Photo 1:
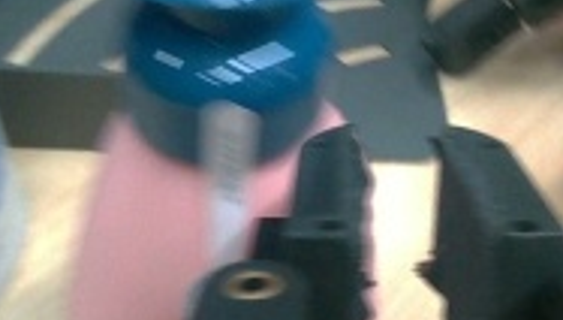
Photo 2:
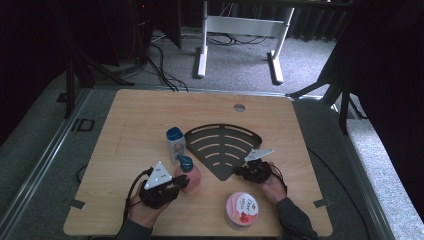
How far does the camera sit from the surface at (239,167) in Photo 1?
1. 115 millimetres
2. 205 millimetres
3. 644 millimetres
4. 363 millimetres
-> 1. 115 millimetres
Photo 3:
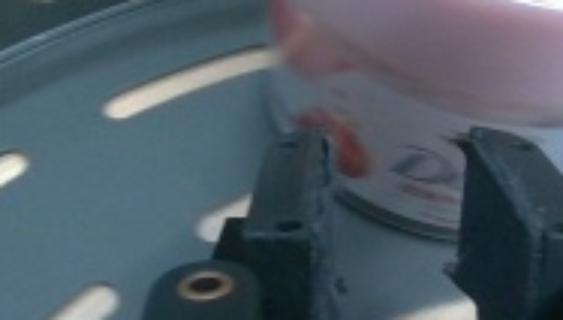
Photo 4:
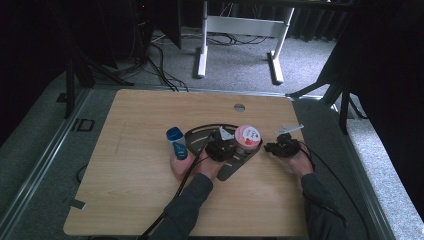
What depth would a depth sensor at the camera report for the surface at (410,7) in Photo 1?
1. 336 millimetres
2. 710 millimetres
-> 1. 336 millimetres
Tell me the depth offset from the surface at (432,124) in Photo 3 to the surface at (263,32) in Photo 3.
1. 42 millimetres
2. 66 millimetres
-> 2. 66 millimetres
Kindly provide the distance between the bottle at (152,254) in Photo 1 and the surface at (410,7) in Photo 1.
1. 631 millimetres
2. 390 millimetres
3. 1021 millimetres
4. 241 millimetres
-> 4. 241 millimetres
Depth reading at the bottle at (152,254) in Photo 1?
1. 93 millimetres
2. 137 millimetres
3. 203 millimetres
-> 2. 137 millimetres
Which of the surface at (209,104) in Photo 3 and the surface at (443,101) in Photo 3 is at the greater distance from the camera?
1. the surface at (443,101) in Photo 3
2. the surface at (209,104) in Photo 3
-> 2. the surface at (209,104) in Photo 3
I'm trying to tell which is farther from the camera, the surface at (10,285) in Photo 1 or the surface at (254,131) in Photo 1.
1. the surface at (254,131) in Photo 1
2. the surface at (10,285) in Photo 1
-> 2. the surface at (10,285) in Photo 1
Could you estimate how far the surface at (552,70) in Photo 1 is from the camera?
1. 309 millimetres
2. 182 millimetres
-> 1. 309 millimetres
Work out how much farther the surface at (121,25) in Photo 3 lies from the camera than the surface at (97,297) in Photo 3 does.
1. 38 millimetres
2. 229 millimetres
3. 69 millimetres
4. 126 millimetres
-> 1. 38 millimetres
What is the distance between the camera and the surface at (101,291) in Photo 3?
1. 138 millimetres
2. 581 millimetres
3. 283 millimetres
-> 1. 138 millimetres
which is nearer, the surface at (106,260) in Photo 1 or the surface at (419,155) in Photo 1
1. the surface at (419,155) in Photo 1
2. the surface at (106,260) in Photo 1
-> 2. the surface at (106,260) in Photo 1
